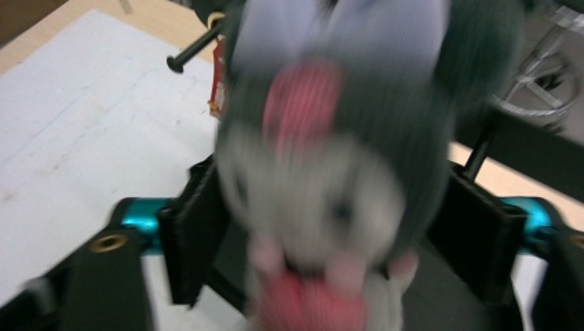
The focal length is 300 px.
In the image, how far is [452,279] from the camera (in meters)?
0.254

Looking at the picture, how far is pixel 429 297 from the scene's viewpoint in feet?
0.818

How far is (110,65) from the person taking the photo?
40.4cm

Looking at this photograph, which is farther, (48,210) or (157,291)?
(48,210)

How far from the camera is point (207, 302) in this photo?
0.261 m

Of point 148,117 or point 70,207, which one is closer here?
point 70,207

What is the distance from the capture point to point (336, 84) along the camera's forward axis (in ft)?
0.200

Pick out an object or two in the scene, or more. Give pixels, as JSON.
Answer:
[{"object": "plush toy", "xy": [329, 173]}]

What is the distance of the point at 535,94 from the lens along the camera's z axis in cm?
100.7

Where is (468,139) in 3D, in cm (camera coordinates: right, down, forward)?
(7.3, -1.0, 12.3)

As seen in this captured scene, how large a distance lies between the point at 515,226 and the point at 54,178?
0.411 meters

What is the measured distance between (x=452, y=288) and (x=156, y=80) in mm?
399

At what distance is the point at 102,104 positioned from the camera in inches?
14.74

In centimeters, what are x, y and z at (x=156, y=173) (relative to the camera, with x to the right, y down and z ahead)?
(-14.7, 0.9, 32.4)

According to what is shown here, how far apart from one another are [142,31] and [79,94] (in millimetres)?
127

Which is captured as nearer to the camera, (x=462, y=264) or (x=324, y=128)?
(x=324, y=128)

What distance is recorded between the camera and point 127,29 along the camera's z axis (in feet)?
1.429

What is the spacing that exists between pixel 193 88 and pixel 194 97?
1.4cm
